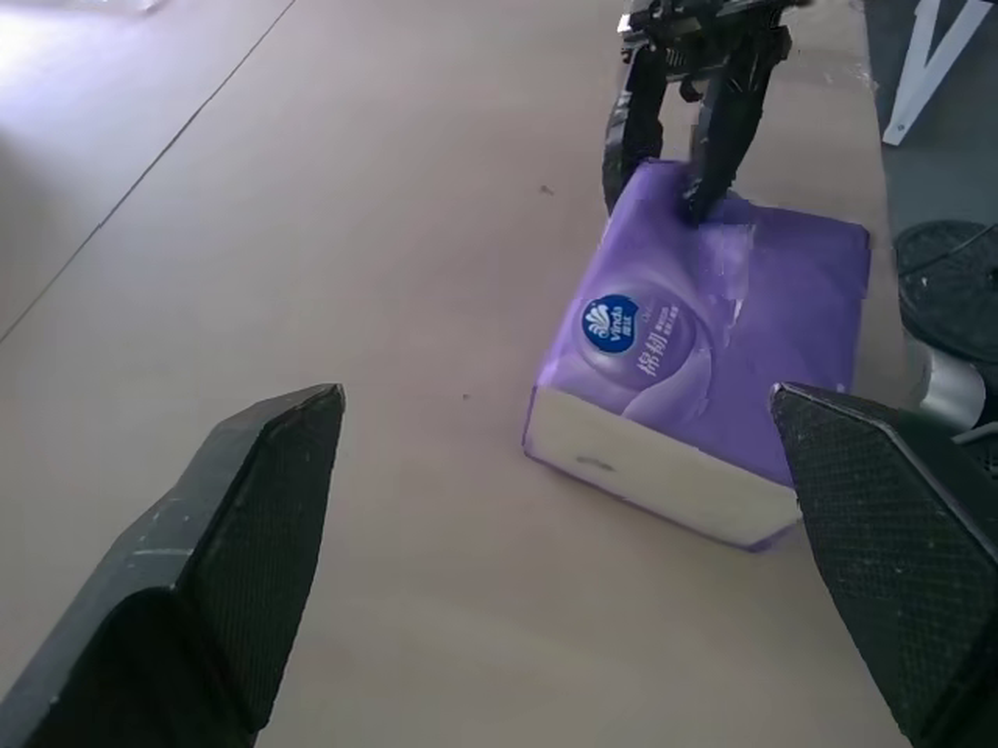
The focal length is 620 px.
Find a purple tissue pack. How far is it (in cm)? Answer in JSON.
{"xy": [683, 326], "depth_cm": 17.8}
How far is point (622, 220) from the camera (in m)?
0.205
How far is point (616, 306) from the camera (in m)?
0.181
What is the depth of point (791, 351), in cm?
17.6
